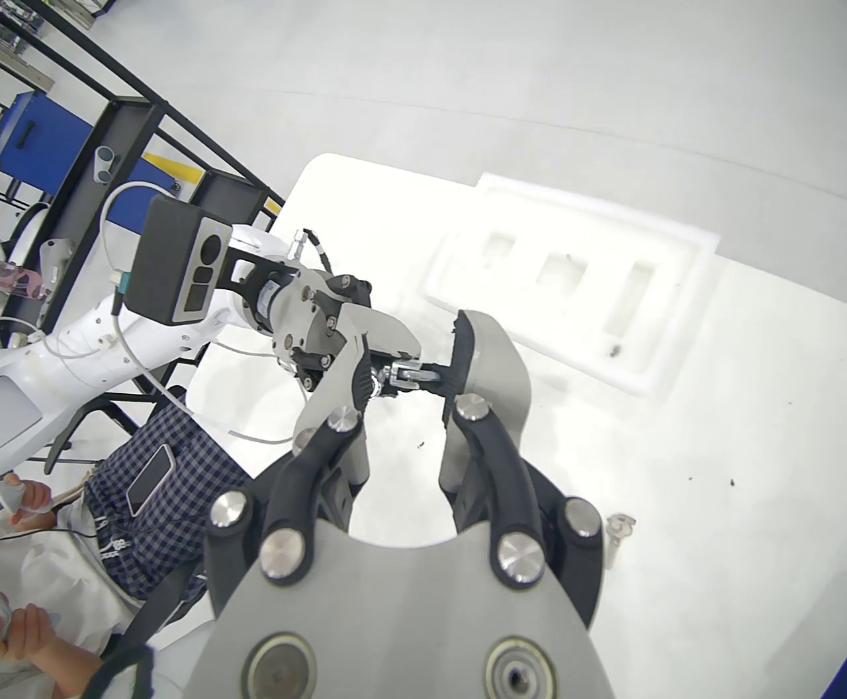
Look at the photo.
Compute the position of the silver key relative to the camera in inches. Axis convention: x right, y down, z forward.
9.6, 8.7, 13.9

